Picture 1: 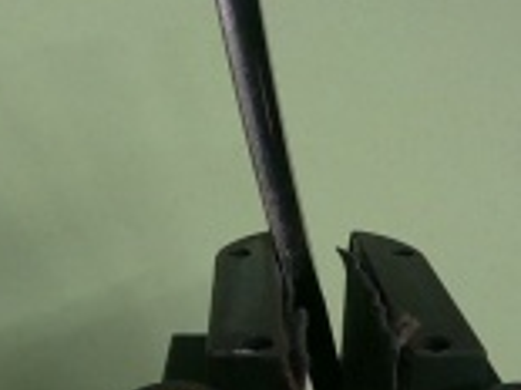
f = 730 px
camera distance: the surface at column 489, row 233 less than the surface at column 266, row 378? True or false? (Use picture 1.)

false

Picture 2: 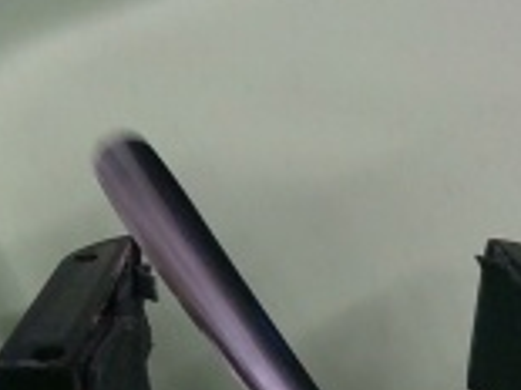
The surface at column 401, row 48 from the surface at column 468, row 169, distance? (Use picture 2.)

1.3 inches

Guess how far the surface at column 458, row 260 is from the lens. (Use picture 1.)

7.6 inches

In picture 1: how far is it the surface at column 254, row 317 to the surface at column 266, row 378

0.4 inches

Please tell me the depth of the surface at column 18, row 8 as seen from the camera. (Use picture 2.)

5.8 inches

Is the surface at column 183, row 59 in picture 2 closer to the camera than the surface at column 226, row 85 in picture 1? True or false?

true

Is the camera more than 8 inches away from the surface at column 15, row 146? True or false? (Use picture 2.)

false

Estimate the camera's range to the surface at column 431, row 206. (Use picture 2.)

5.6 inches

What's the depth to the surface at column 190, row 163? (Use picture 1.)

6.6 inches

